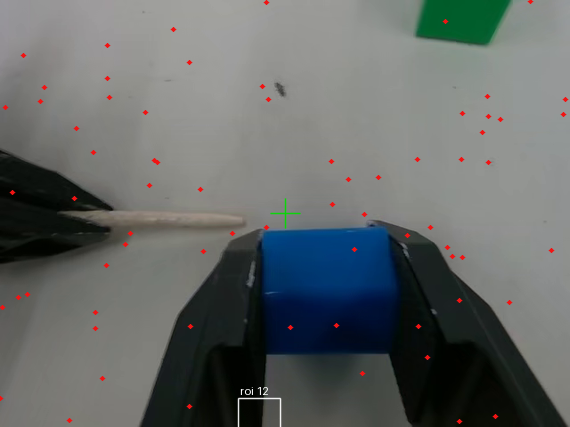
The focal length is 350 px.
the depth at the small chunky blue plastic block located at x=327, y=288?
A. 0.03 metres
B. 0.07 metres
B.
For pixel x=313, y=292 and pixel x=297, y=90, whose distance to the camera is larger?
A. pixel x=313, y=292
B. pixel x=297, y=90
B.
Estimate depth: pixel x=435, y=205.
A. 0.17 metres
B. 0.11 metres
B.
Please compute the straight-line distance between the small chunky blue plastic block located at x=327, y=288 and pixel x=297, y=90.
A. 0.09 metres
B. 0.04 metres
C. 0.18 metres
A.
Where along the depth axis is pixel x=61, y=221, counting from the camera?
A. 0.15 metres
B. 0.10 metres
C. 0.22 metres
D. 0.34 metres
B.
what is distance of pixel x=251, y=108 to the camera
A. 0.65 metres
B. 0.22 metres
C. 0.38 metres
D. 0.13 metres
D.
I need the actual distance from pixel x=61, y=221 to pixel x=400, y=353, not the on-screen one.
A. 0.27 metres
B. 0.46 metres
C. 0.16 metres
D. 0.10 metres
D.
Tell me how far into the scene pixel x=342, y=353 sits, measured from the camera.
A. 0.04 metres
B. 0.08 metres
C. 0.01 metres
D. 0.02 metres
B.
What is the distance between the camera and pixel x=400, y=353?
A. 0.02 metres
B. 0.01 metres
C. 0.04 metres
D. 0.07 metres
D.
